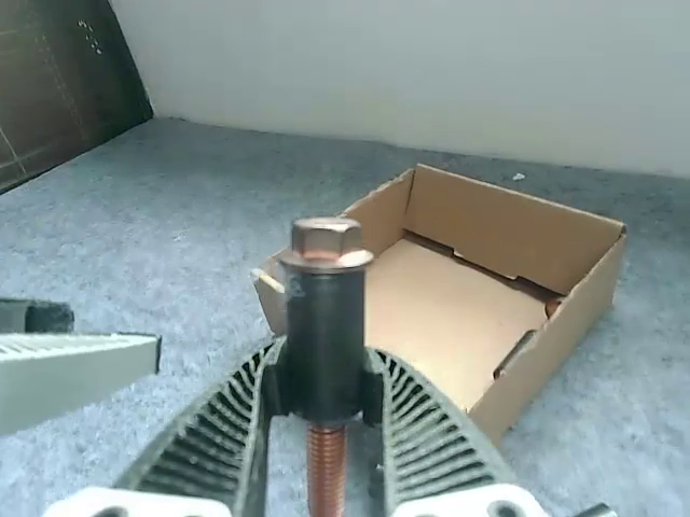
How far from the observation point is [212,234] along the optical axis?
43.4cm

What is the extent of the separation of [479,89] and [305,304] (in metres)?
0.390

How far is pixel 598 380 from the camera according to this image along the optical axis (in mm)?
253

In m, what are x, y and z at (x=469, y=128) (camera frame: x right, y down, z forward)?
(0.108, -0.125, 0.466)

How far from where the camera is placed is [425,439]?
0.090 m

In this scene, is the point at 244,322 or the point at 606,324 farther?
the point at 244,322

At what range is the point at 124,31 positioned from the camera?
0.653 meters

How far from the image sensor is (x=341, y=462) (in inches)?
4.76

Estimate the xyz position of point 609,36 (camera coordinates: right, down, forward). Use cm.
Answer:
(18.9, -16.7, 36.4)

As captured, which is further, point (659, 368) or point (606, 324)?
point (606, 324)

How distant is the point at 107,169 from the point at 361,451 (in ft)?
1.690

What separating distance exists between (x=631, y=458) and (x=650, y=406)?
32 millimetres

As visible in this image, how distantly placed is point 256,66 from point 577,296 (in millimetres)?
463

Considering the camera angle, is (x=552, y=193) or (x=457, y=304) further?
(x=552, y=193)

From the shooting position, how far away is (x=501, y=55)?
41.4cm

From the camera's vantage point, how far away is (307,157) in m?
0.531

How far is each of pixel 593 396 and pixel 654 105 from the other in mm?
252

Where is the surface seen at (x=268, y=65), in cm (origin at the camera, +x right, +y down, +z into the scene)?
(-10.0, -22.0, 55.4)

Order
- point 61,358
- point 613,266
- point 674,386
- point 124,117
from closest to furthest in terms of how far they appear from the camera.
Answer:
point 61,358, point 674,386, point 613,266, point 124,117

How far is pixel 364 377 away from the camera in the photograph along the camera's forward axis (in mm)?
117

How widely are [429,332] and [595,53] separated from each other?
0.260 metres

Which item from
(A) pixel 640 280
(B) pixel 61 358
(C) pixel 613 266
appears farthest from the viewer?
(A) pixel 640 280

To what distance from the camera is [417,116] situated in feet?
1.605
